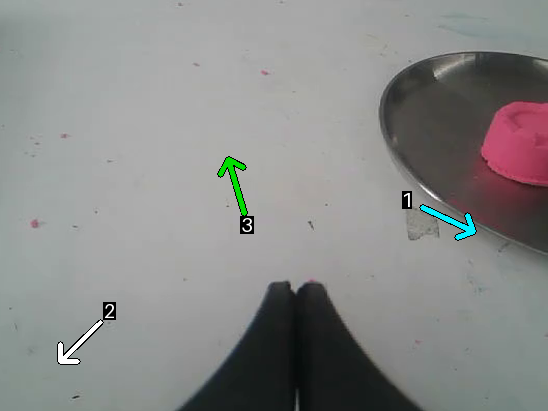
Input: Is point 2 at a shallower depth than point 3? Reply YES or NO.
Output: YES
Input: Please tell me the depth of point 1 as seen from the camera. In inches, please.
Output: 12.3
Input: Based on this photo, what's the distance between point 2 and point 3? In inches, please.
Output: 6.5
